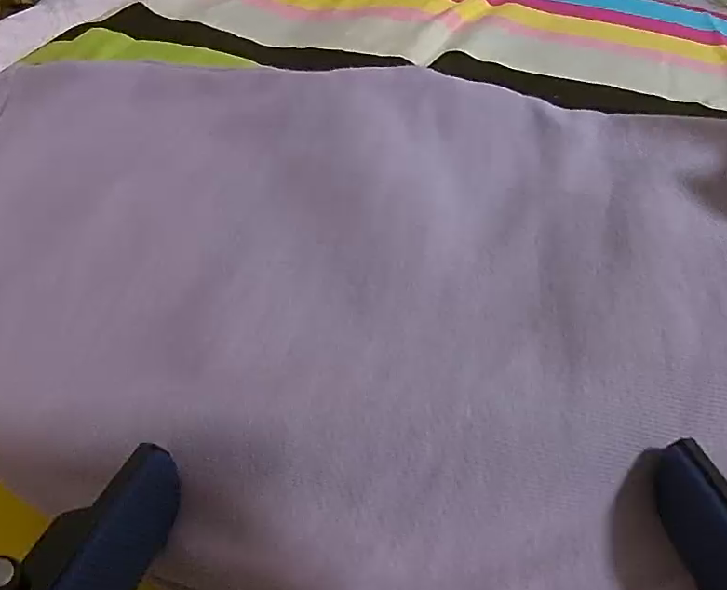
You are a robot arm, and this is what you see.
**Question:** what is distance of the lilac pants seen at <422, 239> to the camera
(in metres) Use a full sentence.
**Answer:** Measured from the camera, the lilac pants seen at <422, 239> is 0.14 metres away.

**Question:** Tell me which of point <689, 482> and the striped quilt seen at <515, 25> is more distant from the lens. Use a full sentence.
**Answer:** Of point <689, 482> and the striped quilt seen at <515, 25>, the camera is farther from the striped quilt seen at <515, 25>.

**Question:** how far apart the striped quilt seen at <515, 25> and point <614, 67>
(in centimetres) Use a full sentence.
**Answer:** The 3D distance between the striped quilt seen at <515, 25> and point <614, 67> comes to 8 centimetres.

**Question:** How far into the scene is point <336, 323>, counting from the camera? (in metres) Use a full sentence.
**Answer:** From the viewpoint of this photo, point <336, 323> is 0.13 metres away.

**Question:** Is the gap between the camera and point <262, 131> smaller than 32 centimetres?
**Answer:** Yes.

